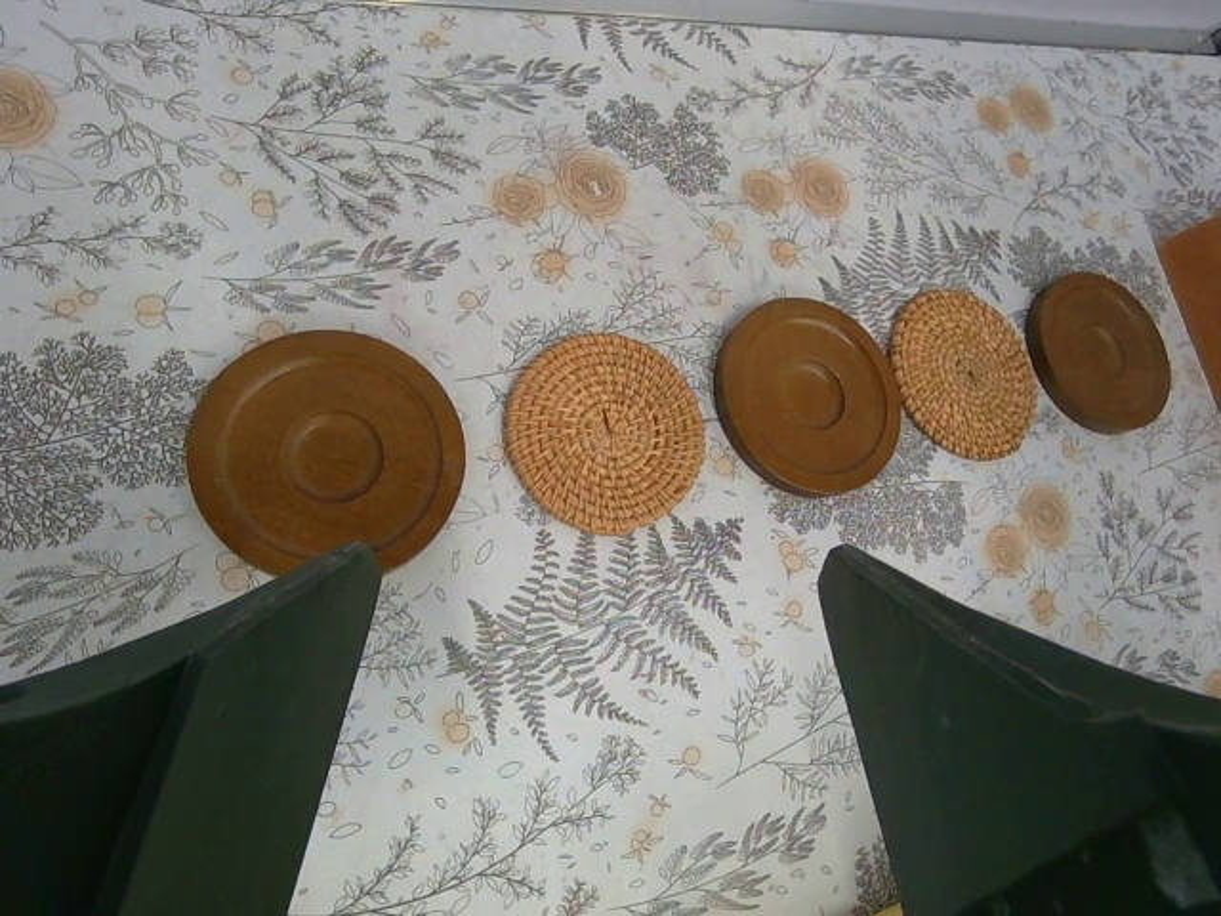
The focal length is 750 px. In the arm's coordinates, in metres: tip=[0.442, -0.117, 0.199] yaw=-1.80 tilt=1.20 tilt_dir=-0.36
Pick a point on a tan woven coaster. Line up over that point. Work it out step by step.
Tan woven coaster: pixel (603, 415)
Going straight down, the gripper lands at: (461, 632)
Gap right in the image ≈ 0.060 m
Gap up in the image ≈ 0.103 m
Image right, in the arm's axes = (cos(yaw), sin(yaw)) = (cos(-1.80), sin(-1.80)) = (-0.227, -0.974)
Image up, in the arm's axes = (-sin(yaw), cos(yaw)) = (0.974, -0.227)
Move = gap right × image right + gap up × image up = 0.060 × (-0.227, -0.974) + 0.103 × (0.974, -0.227) = (0.087, -0.082) m
New position = tip + move = (0.442, -0.117) + (0.087, -0.082) = (0.529, -0.199) m
Distance to move = √(0.087² + (-0.082)²) = 0.120 m
Lined up before moving (within 0.02 m)? 0.120 ≥ 0.02, so no
